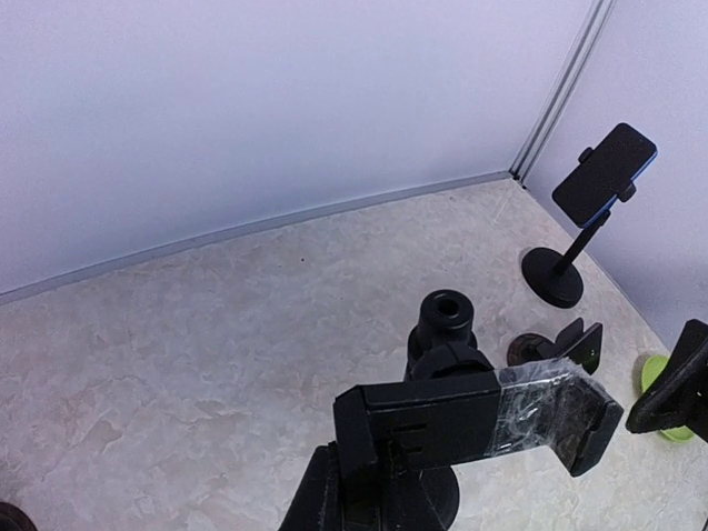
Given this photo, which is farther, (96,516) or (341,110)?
(341,110)

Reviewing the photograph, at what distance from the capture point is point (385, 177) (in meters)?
0.602

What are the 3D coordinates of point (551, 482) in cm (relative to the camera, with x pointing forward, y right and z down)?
(34.7, 21.6, 23.8)

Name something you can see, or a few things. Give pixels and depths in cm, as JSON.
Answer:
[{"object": "phone", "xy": [605, 176], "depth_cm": 40.3}, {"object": "knob", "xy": [447, 319], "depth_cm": 12.9}]

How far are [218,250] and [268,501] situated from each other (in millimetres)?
295

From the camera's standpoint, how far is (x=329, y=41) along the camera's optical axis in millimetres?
379

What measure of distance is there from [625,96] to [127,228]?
2.699 ft

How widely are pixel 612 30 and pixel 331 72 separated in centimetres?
55.5

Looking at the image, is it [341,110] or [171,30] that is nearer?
[171,30]

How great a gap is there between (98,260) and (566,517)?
2.052 feet

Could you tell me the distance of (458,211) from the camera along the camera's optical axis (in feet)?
2.038

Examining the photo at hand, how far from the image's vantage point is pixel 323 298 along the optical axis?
45.2 cm

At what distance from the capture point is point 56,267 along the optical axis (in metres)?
0.390

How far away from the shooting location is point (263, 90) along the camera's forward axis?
15.24 inches

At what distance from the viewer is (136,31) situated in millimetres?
267

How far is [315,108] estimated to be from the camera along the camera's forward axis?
0.439 metres

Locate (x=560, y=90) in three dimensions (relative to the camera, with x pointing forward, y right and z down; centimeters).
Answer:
(64.3, 40.4, -34.2)

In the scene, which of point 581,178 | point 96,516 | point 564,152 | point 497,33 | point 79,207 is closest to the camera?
point 96,516
